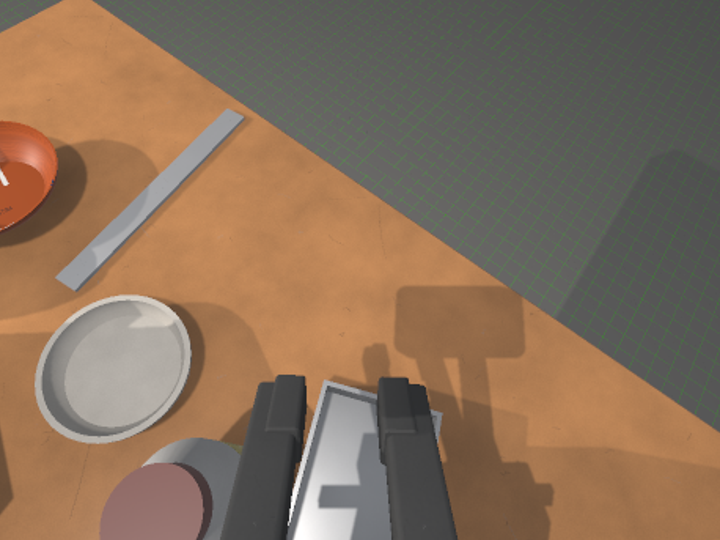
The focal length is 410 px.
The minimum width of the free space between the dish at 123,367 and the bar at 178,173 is 2.6cm.
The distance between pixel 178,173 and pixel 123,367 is 15.1cm.
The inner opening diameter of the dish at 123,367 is 8.1cm.
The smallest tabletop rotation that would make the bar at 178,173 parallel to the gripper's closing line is 60 degrees.
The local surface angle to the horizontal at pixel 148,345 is 0 degrees.
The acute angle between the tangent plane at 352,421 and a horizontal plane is 0 degrees.
